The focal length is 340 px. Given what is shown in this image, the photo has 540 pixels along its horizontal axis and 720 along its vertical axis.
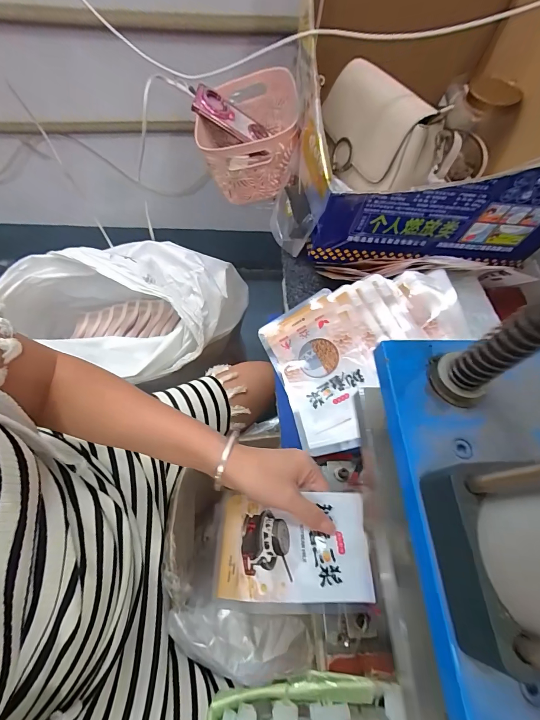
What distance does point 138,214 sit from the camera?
3.573 ft

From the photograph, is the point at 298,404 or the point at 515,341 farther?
the point at 298,404

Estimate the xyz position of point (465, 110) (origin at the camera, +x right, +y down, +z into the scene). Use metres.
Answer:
(0.329, -0.422, 0.613)

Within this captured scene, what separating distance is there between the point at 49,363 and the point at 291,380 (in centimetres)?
26.7

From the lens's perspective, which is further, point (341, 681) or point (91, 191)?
point (91, 191)

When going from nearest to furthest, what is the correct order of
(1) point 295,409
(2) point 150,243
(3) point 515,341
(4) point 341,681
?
(3) point 515,341
(4) point 341,681
(1) point 295,409
(2) point 150,243

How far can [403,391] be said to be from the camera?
198mm

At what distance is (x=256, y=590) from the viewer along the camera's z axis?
0.964ft

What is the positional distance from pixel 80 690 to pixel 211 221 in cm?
118.6

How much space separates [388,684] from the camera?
281 mm

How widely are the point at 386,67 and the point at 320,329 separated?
1.479 feet

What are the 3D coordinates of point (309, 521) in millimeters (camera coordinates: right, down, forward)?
(36, 152, 309)

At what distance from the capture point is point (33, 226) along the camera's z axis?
1.114 m

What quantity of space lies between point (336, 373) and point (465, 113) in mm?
542

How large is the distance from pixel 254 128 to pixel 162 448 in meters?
0.614

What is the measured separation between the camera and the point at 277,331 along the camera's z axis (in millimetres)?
453

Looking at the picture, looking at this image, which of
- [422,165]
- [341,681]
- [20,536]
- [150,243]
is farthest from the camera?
[150,243]

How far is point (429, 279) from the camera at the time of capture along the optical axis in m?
0.453

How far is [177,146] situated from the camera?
0.962m

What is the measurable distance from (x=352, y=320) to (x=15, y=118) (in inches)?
36.89

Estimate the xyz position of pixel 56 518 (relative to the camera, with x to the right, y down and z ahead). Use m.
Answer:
(-0.193, 0.144, 0.284)

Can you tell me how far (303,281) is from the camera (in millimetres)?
535

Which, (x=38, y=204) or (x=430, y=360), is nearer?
(x=430, y=360)
